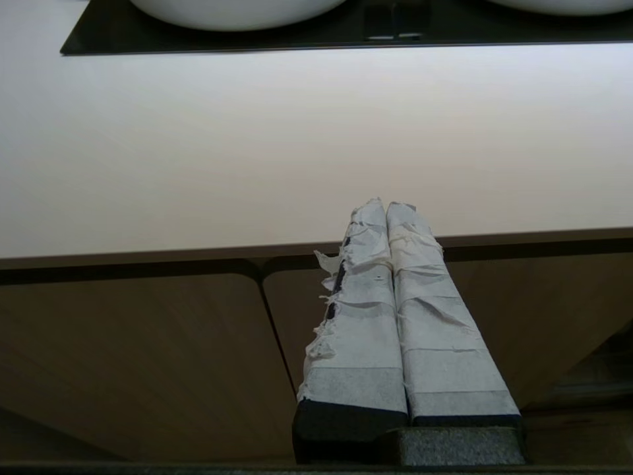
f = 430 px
The distance from the camera to the surface at (244,332) is 46.0cm.
From the lens, the surface at (402,43) is about 49.8cm away.
Comparing the surface at (42,322) and the surface at (564,221), the smaller distance from the camera belongs to the surface at (564,221).
In this image, the depth of the surface at (256,305) is roughly 40.8cm.
In the real scene, the surface at (256,305) and the surface at (564,221) are separated by 28.1cm, point to point.
From the lens, the surface at (10,212) is about 36.8cm away.
The distance between the lens and the surface at (331,245) is 34.0cm.
Measured in 3D, the distance from the surface at (331,245) to the surface at (402,43) is 29.6cm.
